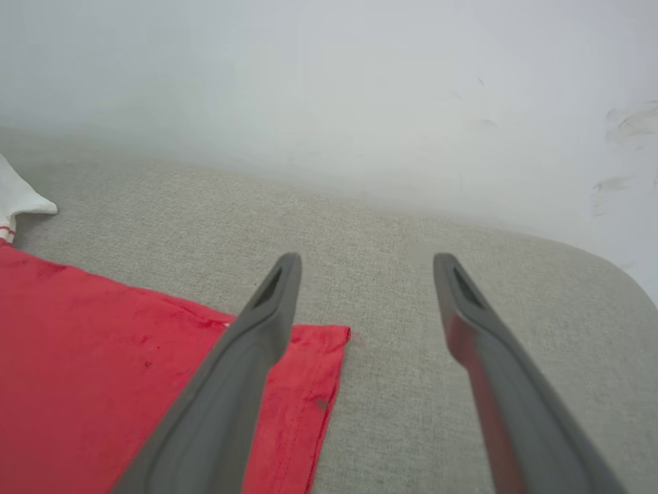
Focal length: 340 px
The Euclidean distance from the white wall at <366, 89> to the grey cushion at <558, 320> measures 14 in.
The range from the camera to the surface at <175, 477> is 2 in.
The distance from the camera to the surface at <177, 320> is 10 in.
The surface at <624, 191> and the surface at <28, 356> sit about 26 in from each other.
